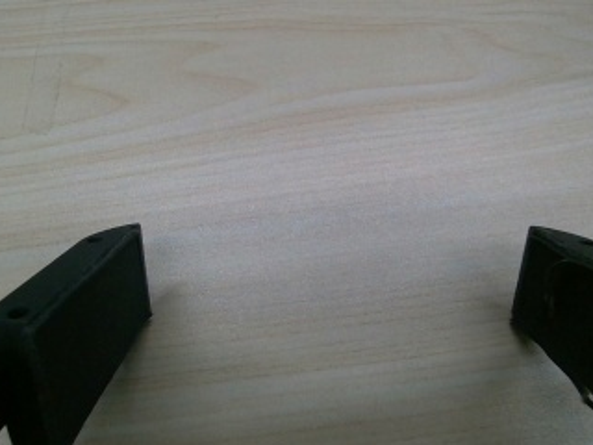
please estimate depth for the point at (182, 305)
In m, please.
About 0.099 meters.
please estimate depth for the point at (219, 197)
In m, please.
About 0.113 meters.
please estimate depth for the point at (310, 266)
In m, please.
About 0.104 meters.
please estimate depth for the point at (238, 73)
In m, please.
About 0.134 meters.
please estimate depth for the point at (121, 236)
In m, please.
About 0.079 meters.
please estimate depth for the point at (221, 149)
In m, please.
About 0.120 meters.
